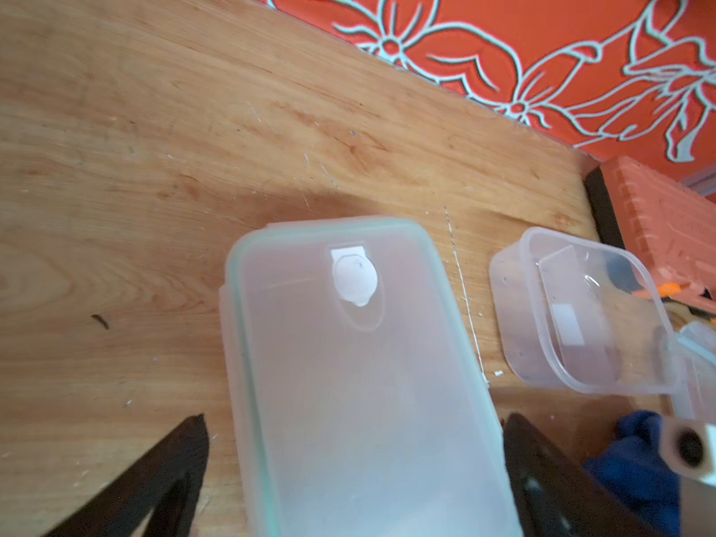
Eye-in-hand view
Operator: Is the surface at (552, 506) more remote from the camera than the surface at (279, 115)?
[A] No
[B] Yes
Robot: A
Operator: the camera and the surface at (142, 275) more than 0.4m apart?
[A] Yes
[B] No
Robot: B
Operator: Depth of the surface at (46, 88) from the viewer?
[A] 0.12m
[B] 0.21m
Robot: B
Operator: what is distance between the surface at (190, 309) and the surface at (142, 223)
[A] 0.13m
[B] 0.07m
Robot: B
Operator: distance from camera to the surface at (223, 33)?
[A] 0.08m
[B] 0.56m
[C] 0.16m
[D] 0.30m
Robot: D
